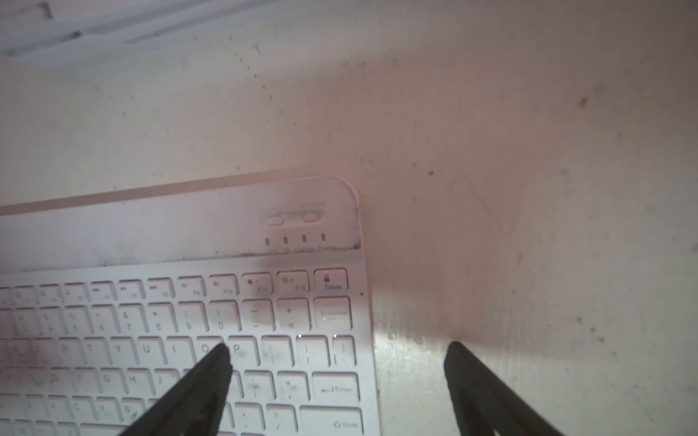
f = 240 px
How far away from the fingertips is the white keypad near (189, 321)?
around 8.2 centimeters
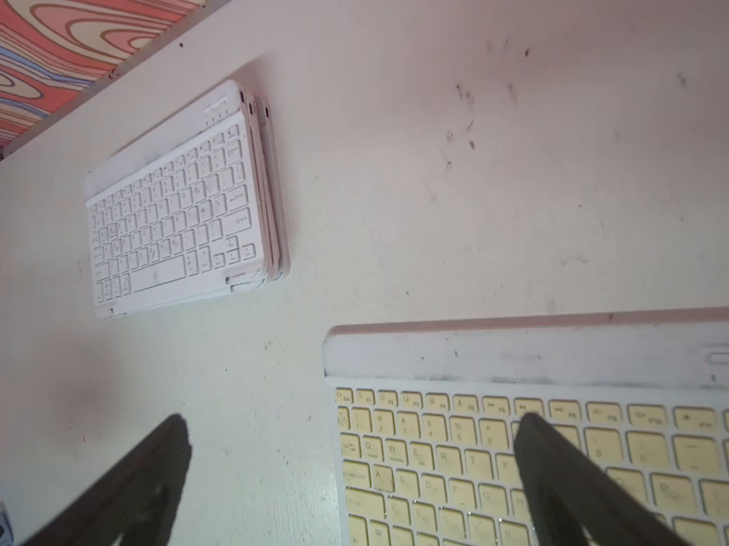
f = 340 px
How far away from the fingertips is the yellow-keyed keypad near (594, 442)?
around 15.1 centimeters
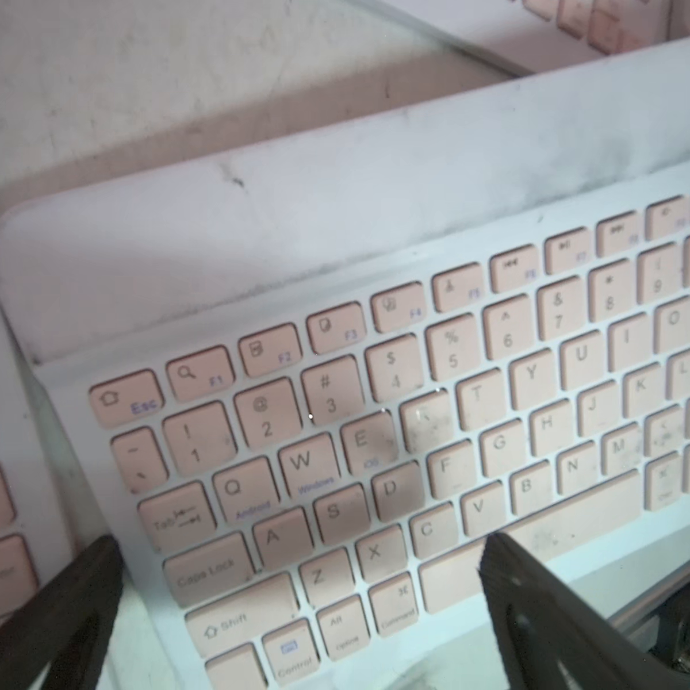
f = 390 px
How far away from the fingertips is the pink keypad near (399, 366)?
around 5.1 centimeters
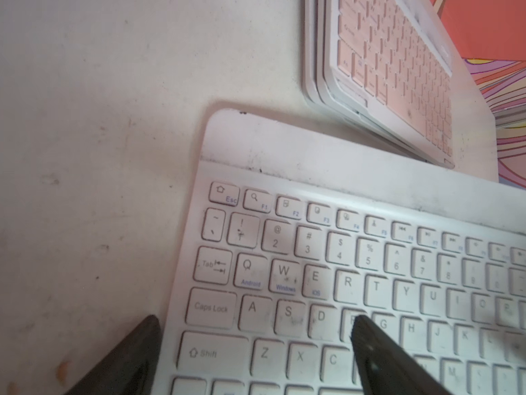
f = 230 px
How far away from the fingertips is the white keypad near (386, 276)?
around 8.1 centimeters
